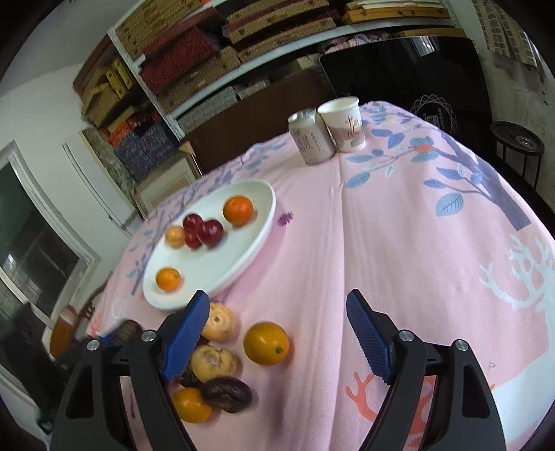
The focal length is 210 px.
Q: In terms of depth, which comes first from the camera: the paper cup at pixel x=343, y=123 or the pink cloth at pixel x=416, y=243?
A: the pink cloth
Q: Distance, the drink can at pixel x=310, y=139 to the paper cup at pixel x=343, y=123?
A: 2.5 in
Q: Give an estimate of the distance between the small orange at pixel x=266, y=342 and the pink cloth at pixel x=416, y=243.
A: 5.9 in
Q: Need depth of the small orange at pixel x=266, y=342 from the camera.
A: 5.7 in
